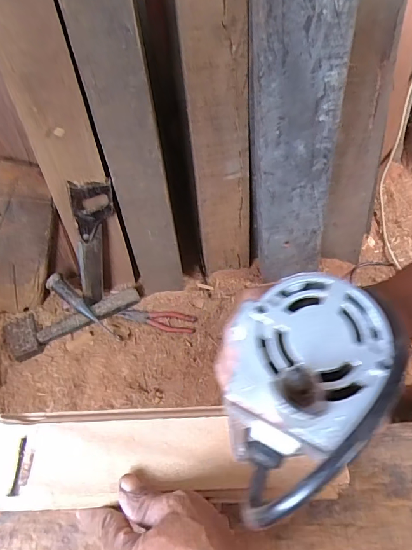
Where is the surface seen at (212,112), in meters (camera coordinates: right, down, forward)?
(0.013, -0.318, 0.744)

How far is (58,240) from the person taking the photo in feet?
3.153

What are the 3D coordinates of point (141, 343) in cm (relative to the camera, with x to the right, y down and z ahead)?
(-16.1, 17.1, 99.4)

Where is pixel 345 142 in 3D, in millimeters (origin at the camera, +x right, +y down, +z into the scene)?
(314, -298, 853)

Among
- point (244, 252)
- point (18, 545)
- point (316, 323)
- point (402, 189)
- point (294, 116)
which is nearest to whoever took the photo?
point (316, 323)

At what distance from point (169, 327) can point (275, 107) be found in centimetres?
59.6

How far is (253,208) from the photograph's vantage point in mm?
943

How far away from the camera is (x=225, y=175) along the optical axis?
0.839 m

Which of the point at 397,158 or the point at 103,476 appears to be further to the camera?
the point at 397,158

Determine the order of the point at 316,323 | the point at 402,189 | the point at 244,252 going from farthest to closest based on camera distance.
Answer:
1. the point at 402,189
2. the point at 244,252
3. the point at 316,323

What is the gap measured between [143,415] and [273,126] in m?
0.553

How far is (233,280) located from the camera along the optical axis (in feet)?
3.477

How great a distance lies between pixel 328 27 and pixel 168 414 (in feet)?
1.925

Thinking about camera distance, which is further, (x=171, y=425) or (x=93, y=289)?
(x=93, y=289)

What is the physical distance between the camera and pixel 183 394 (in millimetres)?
934

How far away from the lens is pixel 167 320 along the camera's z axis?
102.1 centimetres

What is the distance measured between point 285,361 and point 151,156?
0.648 meters

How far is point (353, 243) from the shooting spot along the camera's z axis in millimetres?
994

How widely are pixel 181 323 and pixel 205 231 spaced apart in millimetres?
252

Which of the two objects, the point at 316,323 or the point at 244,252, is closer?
the point at 316,323

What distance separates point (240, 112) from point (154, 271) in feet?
1.409

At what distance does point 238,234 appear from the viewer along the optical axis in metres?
0.968

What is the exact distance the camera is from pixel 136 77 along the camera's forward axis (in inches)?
24.87
